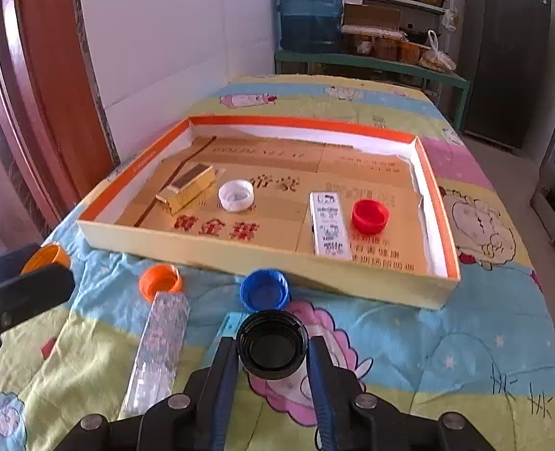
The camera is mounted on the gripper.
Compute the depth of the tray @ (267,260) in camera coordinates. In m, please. 0.184 m
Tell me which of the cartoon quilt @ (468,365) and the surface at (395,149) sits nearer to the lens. The cartoon quilt @ (468,365)
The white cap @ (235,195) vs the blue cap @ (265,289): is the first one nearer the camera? No
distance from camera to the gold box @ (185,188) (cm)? 26.0 cm
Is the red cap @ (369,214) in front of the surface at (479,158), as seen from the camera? Yes
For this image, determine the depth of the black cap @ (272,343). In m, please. 0.117 m
